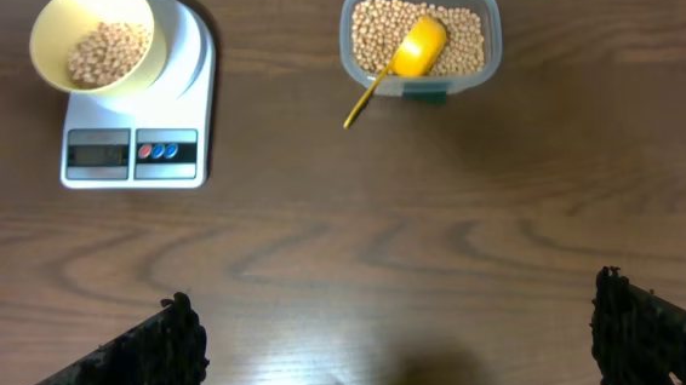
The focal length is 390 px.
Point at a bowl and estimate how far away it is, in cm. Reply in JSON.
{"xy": [98, 1], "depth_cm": 40.0}
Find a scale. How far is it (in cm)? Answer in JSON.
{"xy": [136, 136], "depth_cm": 41.9}
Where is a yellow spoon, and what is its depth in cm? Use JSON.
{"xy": [421, 47], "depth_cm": 36.7}
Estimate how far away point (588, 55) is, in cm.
46.5
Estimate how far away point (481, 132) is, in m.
0.444
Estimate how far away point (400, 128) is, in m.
0.445
